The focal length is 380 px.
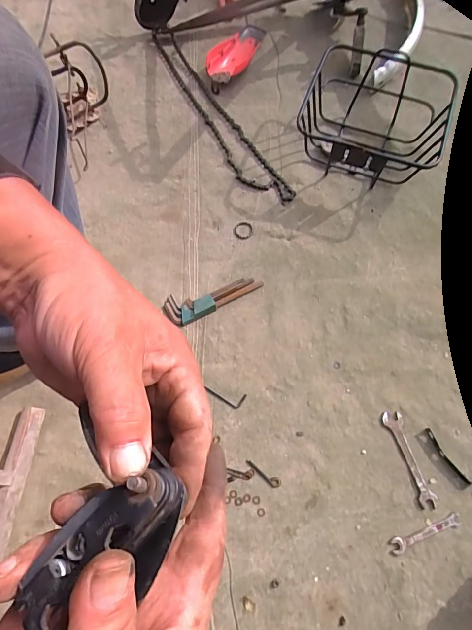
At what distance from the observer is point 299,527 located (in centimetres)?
57.5

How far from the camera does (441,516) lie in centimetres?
57.4

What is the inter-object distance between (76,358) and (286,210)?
0.629 meters

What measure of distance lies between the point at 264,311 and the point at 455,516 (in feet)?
1.419

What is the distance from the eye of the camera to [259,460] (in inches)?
23.95

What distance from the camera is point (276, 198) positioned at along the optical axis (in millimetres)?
740

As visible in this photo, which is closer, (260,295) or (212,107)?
(260,295)

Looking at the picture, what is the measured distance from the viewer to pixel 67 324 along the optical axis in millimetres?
176

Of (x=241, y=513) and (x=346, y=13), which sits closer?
(x=241, y=513)

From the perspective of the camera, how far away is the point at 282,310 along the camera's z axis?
0.682 metres

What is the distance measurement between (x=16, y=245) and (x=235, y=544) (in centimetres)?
54.5

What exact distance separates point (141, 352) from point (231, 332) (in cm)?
49.2

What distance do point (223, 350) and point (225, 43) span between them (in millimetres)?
639

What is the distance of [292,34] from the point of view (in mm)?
840

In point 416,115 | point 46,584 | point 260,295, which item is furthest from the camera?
point 416,115

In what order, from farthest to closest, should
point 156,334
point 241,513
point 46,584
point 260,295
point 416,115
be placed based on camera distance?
point 416,115, point 260,295, point 241,513, point 156,334, point 46,584

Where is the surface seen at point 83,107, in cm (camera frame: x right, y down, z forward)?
(-32.6, -44.2, 80.6)

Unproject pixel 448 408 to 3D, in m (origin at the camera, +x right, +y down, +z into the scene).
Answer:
(0.350, 0.154, 0.623)

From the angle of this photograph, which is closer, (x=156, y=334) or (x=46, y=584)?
(x=46, y=584)

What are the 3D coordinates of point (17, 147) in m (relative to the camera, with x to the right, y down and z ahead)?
(-0.170, -0.130, 0.295)

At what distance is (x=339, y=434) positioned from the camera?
0.617 m

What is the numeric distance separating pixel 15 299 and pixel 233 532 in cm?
51.3

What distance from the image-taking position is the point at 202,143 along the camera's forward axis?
790 mm
